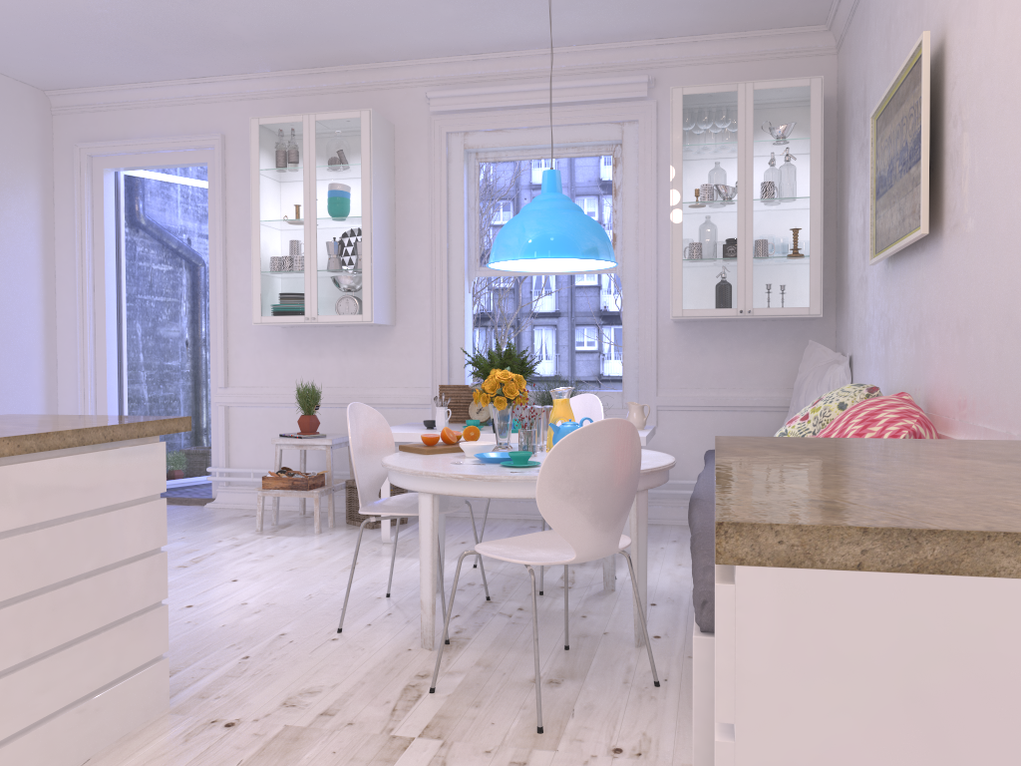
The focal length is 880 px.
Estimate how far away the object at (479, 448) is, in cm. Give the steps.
Endpoints: (459, 445), (495, 444)
Real size ~ 14.3 cm
Size in pixels = sqrt((495 - 459)**2 + (445 - 444)**2) = 36 px
Distance = focal length * real size / size in pixels = 880 * 14.3 / 36 = 349.6 cm
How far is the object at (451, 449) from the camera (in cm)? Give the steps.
Endpoints: (398, 449), (493, 447)
Real size ~ 39.9 cm
Size in pixels = sqrt((493 - 398)**2 + (449 - 447)**2) = 95 px
Distance = focal length * real size / size in pixels = 880 * 39.9 / 95 = 369.6 cm
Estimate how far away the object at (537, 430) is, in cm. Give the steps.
Endpoints: (541, 405), (533, 452)
Real size ~ 19.8 cm
Size in pixels = sqrt((541 - 533)**2 + (452 - 405)**2) = 48 px
Distance = focal length * real size / size in pixels = 880 * 19.8 / 48 = 363.0 cm
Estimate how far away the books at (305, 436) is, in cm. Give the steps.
Endpoints: (279, 436), (326, 436)
Real size ~ 29.4 cm
Size in pixels = 326 - 279 = 47 px
Distance = focal length * real size / size in pixels = 880 * 29.4 / 47 = 550.5 cm
